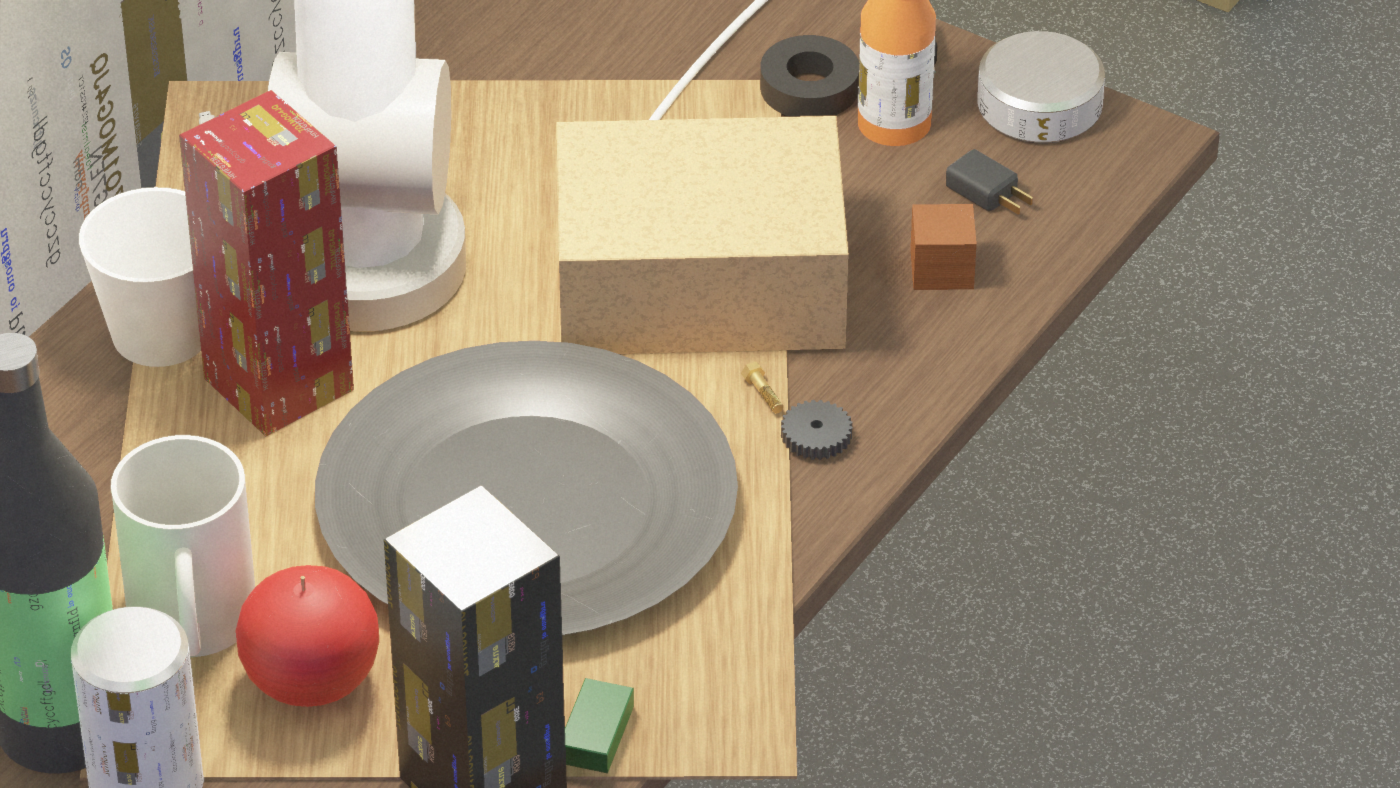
- Between the surface at <932, 89> and the mug at pixel <185, 536>, which is further from where the shot was taken?
- The more distant is the surface at <932, 89>.
- the depth at the plate at pixel <548, 459>? Measure in m.
- Around 2.84 meters.
- From this vantage point, how far off is the box at pixel <268, 261>? Measure in m.
- 2.77 meters.
- camera to the surface at <434, 176> distance pls
Measure in m.
- Roughly 2.86 meters from the viewpoint.
- Give me the range from the camera to the surface at <445, 156>. Measure in m.
- Around 2.92 meters.
- I'm checking: the charger at pixel <985, 182> further than 7 meters from the camera? (Y/N)
- N.
